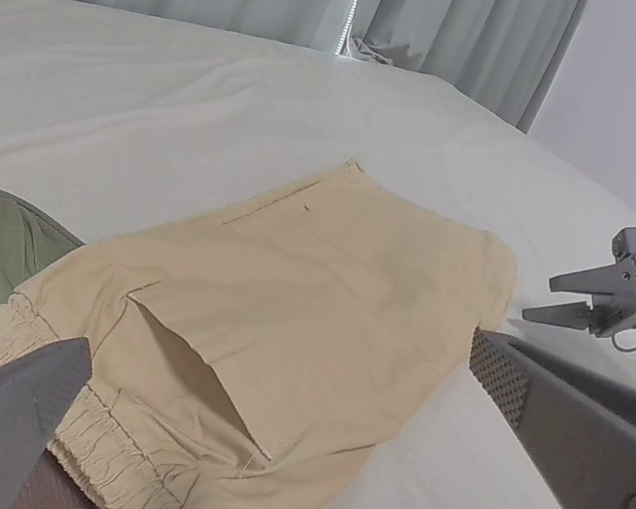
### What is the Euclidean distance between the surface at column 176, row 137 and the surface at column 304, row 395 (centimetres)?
35.4 centimetres

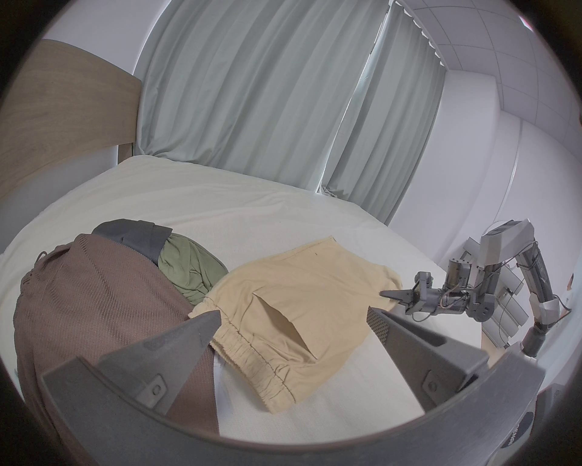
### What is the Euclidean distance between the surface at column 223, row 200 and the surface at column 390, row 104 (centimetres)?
173.4 centimetres

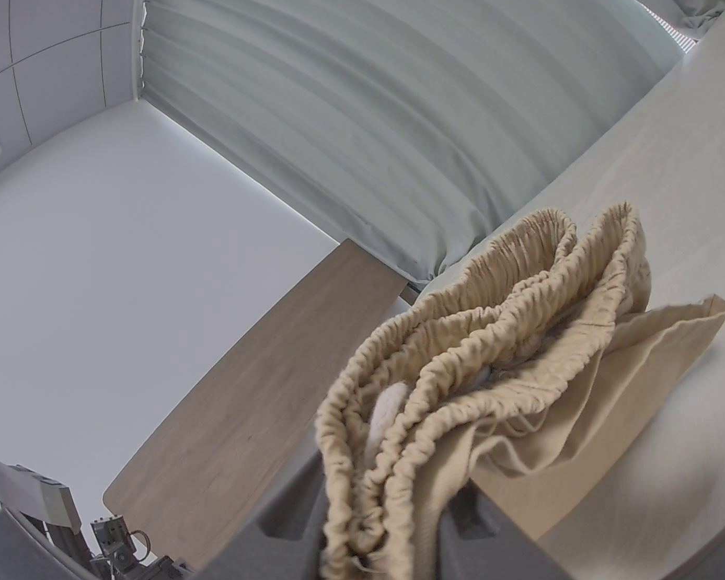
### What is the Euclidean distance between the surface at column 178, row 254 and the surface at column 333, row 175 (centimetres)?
78.7 centimetres

